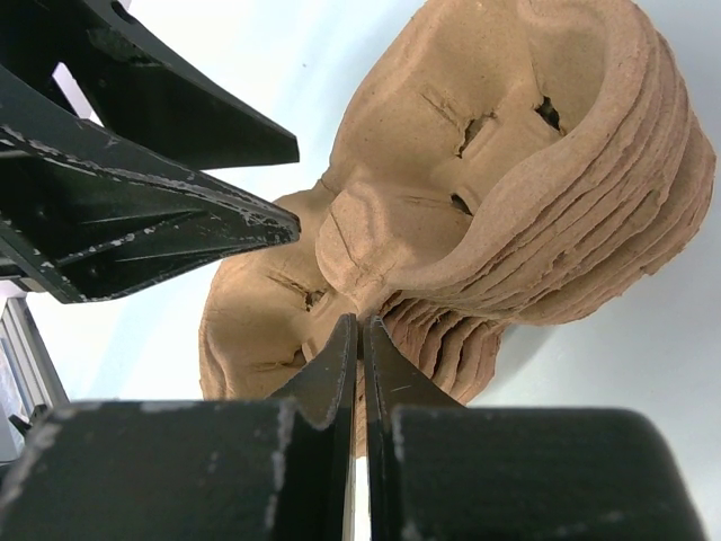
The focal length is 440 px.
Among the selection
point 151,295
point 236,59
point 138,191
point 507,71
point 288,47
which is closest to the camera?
point 138,191

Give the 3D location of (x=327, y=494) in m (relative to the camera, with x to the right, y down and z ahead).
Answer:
(-0.005, 0.028, 0.056)

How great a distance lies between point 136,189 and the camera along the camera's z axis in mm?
143

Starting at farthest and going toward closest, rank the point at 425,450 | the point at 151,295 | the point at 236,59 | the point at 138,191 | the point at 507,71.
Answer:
the point at 151,295 → the point at 236,59 → the point at 507,71 → the point at 138,191 → the point at 425,450

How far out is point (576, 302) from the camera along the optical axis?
0.495ft

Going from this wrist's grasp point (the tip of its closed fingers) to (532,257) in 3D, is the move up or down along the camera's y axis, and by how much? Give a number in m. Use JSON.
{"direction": "up", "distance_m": 0.021}

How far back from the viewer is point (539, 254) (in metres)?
0.124

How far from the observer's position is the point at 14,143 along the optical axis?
11.5cm

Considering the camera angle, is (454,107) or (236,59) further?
(236,59)

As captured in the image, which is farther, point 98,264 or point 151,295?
point 151,295

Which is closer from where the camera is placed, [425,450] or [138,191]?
[425,450]

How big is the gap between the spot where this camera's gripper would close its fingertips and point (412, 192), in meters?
0.056

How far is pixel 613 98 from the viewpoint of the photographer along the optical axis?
104mm

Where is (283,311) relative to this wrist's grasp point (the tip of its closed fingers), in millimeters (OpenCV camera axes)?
(-38, 1, 60)

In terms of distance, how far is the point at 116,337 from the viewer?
0.498 m

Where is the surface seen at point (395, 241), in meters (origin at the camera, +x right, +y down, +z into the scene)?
(0.010, -0.011, 0.149)

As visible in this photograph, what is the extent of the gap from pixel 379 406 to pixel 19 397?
0.783 m

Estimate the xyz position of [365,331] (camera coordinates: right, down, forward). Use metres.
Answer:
(0.000, 0.017, 0.127)

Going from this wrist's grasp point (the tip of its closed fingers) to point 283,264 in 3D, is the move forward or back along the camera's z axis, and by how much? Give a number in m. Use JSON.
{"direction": "forward", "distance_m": 0.051}

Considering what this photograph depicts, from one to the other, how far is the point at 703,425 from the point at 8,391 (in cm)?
85.3

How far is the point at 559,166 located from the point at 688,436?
16.7 cm

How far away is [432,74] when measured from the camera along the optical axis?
0.166 meters

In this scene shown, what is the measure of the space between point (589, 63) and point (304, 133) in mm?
251

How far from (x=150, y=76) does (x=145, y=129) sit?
0.026m

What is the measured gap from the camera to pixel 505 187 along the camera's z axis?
0.116 m

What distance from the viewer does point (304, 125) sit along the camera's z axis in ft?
1.137

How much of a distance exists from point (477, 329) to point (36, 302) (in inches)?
27.81
